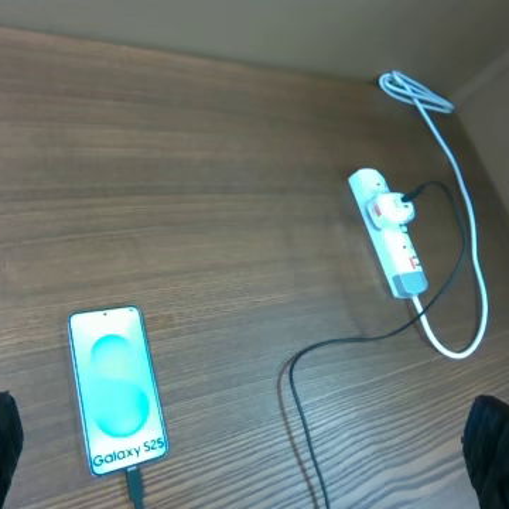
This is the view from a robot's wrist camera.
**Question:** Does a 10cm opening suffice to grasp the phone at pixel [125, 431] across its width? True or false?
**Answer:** true

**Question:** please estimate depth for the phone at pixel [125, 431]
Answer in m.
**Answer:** From where the picture was taken, the phone at pixel [125, 431] is about 0.410m away.

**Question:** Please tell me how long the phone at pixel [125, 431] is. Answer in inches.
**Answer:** Taking its longest dimension, the phone at pixel [125, 431] measures about 5.7in.

